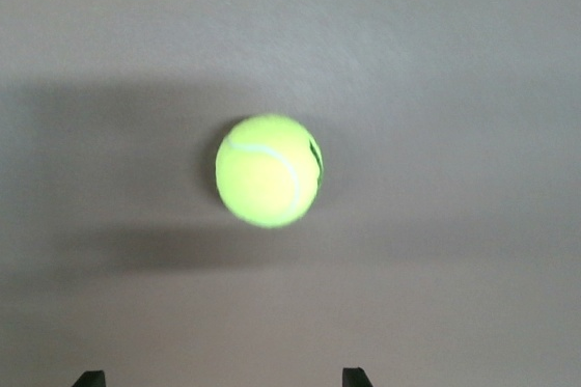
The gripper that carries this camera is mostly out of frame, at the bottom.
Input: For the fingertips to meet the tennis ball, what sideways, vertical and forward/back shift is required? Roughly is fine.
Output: Right: 2 cm, up: 9 cm, forward: 7 cm
